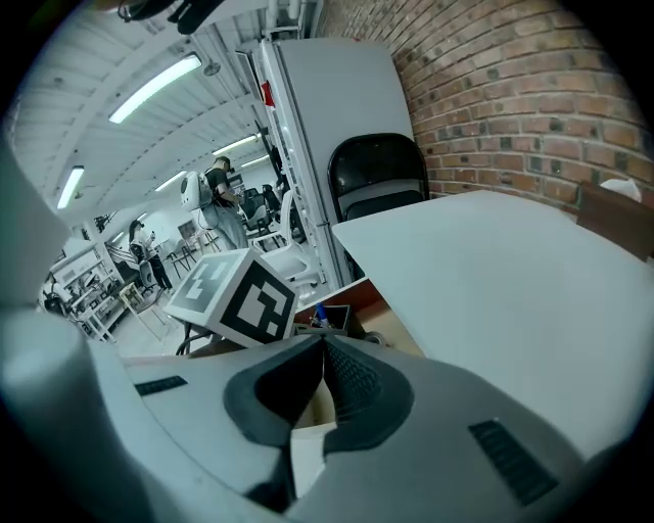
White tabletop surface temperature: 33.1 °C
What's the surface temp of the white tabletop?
The white tabletop's surface is at 33.1 °C.
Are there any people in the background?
Yes, there are people in the background on the left.
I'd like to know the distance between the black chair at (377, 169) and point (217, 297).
64.1 cm
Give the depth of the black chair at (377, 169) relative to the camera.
53.1 cm
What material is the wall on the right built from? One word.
Brick
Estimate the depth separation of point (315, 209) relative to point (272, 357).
54.1 cm
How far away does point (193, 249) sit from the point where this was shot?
329.3 cm
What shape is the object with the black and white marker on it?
A cube
